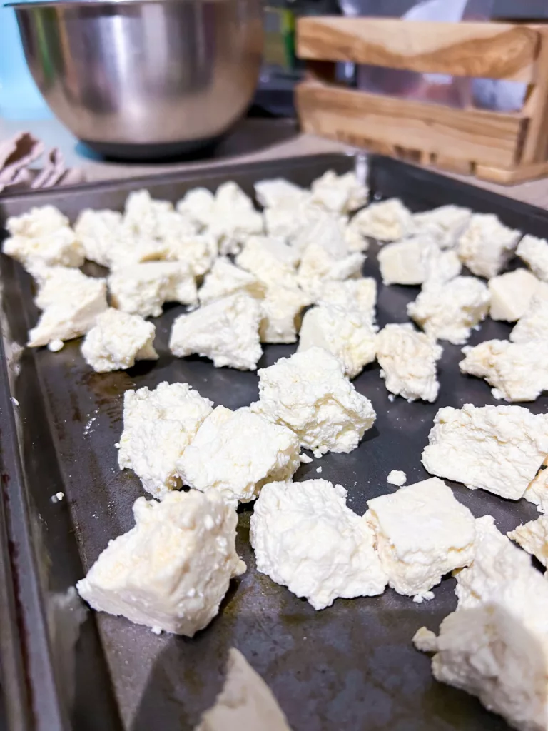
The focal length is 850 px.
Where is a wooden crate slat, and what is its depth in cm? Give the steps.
Pixel: (424, 44)
Opposite edges: (299, 36), (536, 53)
Size in pixels = √((536 - 299)² + (53 - 36)²) = 238 px
Actual size ≈ 22.0 cm
Distance = focal length · actual size / size in pixels = 850 · 22.0 / 238 = 78.6 cm
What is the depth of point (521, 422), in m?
0.505
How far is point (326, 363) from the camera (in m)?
0.540
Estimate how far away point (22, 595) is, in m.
0.422
